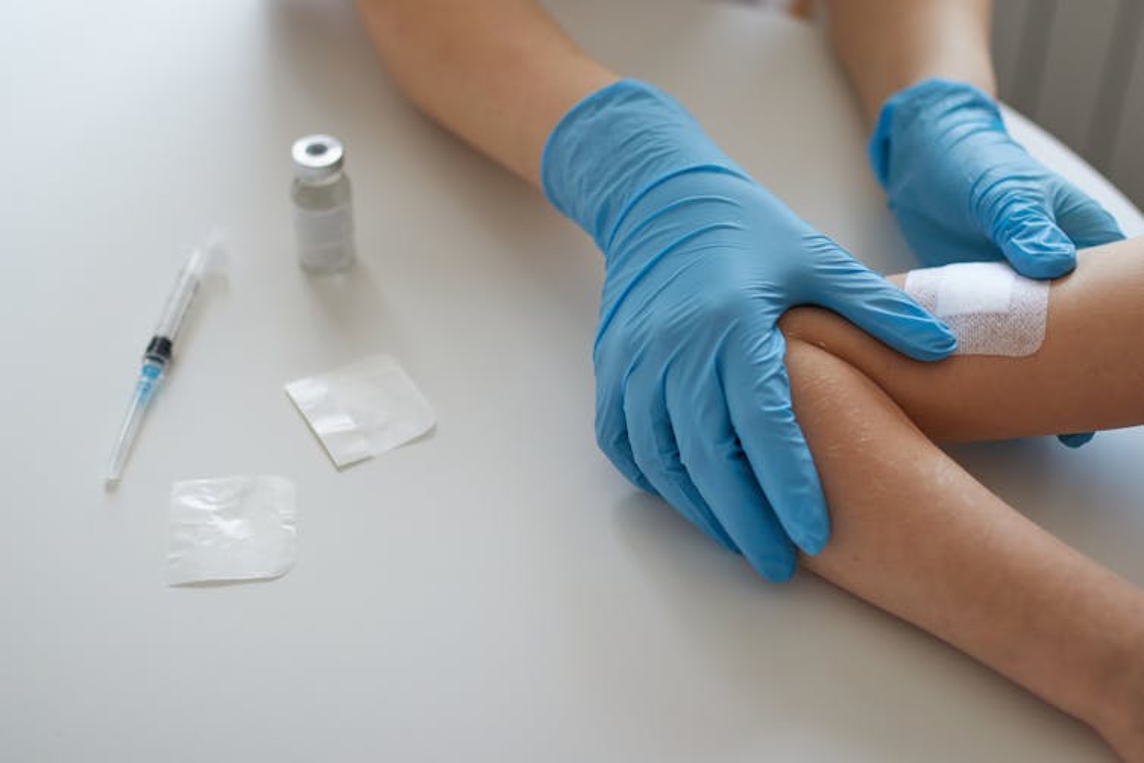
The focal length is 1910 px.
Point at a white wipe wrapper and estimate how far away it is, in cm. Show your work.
Location: (363, 408)
Edge pixels: (295, 404), (433, 413)
Span in the image = √((433 − 295)² + (413 − 404)²) = 138 px
Physical span ≈ 5.7 cm
Distance from the camera = focal length × physical span ÷ span in the image = 1910 × 5.7 ÷ 138 = 78.9 cm
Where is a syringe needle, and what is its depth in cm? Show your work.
Location: (134, 419)
Edge pixels: (108, 487), (154, 361)
Span in the image = √((154 − 108)² + (487 − 361)²) = 134 px
Physical span ≈ 5.4 cm
Distance from the camera = focal length × physical span ÷ span in the image = 1910 × 5.4 ÷ 134 = 77.0 cm
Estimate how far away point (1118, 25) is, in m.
1.06
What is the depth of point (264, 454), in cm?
76.0
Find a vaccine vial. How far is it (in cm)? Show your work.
Location: (322, 205)
Edge pixels: (316, 135), (328, 272)
Span in the image = √((328 − 316)² + (272 − 135)²) = 138 px
Physical span ≈ 5.9 cm
Distance from the camera = focal length × physical span ÷ span in the image = 1910 × 5.9 ÷ 138 = 81.7 cm
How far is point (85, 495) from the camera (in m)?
0.74
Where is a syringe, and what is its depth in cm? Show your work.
Location: (160, 355)
Edge pixels: (105, 486), (202, 246)
Span in the image = √((202 − 105)² + (486 − 246)²) = 259 px
Physical span ≈ 10.7 cm
Distance from the camera = focal length × physical span ÷ span in the image = 1910 × 10.7 ÷ 259 = 78.9 cm
